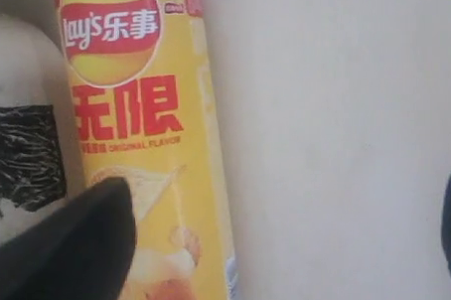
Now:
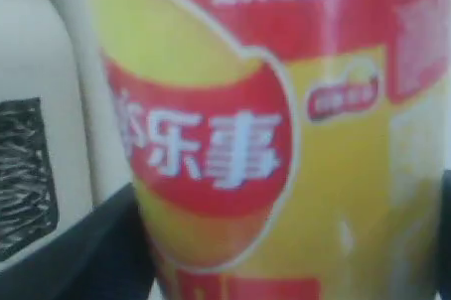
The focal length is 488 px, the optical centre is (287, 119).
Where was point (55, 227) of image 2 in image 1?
[64, 195]
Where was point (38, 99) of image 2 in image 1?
[51, 106]
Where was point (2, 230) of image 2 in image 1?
[33, 190]
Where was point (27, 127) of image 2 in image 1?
[45, 124]
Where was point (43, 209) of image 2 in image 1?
[56, 180]
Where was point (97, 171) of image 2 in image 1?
hidden
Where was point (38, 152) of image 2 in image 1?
[52, 141]
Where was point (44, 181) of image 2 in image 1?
[56, 161]
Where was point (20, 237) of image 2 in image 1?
[43, 197]
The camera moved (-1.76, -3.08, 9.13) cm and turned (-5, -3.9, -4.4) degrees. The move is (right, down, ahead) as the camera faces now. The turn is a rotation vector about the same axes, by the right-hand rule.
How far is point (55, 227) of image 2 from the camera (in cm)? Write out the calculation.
Match in image 1: (64, 195)
Lens distortion: small
With the camera's turn undone = (64, 195) rotated by (5, 3.9, 4.4) degrees = (101, 135)
Parallax in y = 135 - 227 = -92 px
Pixels from centre = 135 - 119 = 16 px
Depth = (focal length * move down - pixels from centre * move ahead) / parallax = (488 * (-3.08) - 16 * 9.13) / (-92) = (-1503.04 - 146.08) / (-92) = -1649.12 / (-92) = 17.9 cm
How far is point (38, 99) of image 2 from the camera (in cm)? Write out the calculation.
Match in image 1: (51, 106)
Lens distortion: small
With the camera's turn undone = (51, 106) rotated by (5, 3.9, 4.4) degrees = (92, 48)
Parallax in x = 92 - 38 = 54 px
Pixels from centre = 92 - 287 = -195 px
Depth = (focal length * move right - pixels from centre * move ahead) / parallax = (488 * (-1.76) - (-195) * 9.13) / 54 = (-858.88 - (-1780.35)) / 54 = 921.47 / 54 = 17.1 cm
